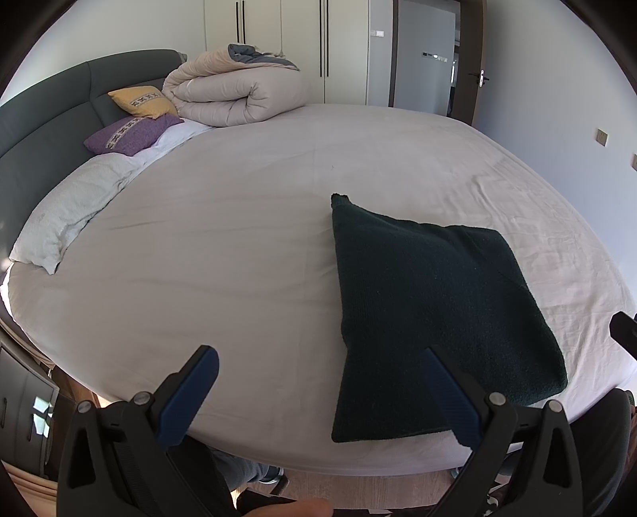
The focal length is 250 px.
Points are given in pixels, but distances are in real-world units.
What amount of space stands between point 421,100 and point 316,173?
133.88 inches

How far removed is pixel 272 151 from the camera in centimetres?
58.7

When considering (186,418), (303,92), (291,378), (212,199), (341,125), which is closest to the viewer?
(186,418)

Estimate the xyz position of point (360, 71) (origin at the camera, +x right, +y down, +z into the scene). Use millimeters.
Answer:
(382, -1827, 1605)

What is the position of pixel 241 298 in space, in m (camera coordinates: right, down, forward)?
(-0.087, 0.029, 0.263)

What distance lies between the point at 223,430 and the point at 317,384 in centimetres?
9.5

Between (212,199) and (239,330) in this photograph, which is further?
(212,199)

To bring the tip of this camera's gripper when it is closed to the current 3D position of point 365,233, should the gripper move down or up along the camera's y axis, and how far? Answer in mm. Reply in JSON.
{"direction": "up", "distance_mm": 79}

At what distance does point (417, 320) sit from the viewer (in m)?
0.188

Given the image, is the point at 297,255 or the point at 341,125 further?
the point at 341,125

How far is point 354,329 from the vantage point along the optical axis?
0.184 meters

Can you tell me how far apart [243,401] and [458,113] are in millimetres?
2862

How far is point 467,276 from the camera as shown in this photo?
0.718 ft

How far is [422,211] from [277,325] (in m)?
0.304

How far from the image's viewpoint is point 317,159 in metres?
0.530

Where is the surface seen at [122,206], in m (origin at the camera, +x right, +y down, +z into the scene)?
(-0.518, -0.175, 0.469)

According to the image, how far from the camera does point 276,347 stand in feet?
0.731

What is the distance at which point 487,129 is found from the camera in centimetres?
149.4

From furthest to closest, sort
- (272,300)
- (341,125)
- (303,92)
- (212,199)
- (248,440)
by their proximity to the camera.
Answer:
(303,92), (341,125), (212,199), (272,300), (248,440)

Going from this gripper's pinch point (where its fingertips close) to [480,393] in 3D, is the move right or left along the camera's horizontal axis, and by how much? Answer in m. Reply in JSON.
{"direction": "right", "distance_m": 0.059}

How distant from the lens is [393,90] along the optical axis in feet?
6.716

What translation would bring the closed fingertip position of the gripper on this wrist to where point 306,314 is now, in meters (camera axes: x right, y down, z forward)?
(-0.012, 0.008, 0.118)

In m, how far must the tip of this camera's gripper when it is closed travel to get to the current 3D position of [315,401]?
0.094

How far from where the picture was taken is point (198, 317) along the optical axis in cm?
24.5

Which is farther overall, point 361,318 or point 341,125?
point 341,125

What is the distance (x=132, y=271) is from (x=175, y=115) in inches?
43.28

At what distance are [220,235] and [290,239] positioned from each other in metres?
0.111
